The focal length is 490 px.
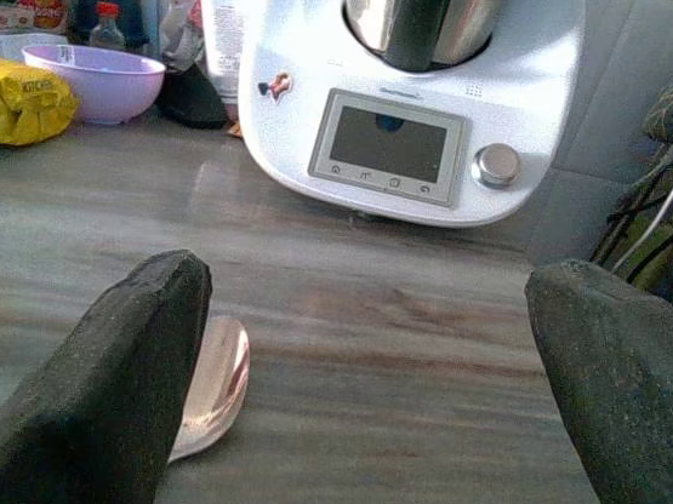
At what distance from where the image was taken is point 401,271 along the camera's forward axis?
0.373 m

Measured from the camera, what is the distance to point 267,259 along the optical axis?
345 millimetres

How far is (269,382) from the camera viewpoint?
232 millimetres

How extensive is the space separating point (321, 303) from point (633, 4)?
650 millimetres

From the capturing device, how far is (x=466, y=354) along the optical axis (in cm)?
29.2

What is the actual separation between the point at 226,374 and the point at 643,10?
749mm

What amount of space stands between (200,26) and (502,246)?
1.474 ft

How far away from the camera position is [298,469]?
0.192m

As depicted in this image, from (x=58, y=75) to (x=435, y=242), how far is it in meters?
0.391

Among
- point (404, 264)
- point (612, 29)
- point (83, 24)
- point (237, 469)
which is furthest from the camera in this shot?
point (612, 29)

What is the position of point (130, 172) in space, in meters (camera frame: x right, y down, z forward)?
(-0.183, -0.071, 0.429)

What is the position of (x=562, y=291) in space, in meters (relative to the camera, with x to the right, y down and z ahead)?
(0.041, 0.007, 0.091)

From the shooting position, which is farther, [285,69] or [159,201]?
[285,69]

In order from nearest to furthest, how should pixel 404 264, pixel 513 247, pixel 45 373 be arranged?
pixel 45 373 → pixel 404 264 → pixel 513 247

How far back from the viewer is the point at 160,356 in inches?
2.89

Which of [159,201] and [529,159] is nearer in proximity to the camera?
[159,201]

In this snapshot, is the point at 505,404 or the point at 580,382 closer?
the point at 580,382

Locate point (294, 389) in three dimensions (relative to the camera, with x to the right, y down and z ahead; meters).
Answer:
(-0.020, 0.065, 0.231)

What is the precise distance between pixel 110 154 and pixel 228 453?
36.3 centimetres

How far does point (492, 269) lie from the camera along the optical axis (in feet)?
1.348

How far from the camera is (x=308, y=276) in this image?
0.334 m

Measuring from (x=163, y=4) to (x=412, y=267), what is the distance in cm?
47.5

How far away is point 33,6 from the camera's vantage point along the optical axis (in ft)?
1.771
